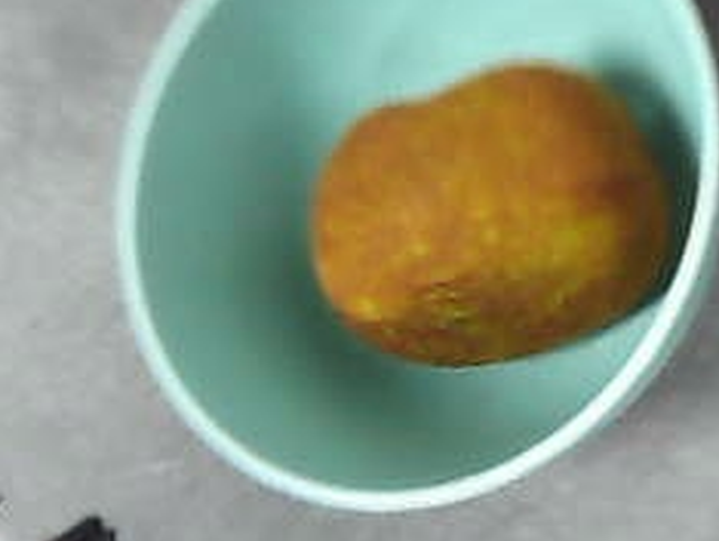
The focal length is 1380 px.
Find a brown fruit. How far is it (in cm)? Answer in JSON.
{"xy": [487, 213], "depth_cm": 24.8}
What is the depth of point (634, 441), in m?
0.276
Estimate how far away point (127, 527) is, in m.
0.321
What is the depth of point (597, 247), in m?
0.246
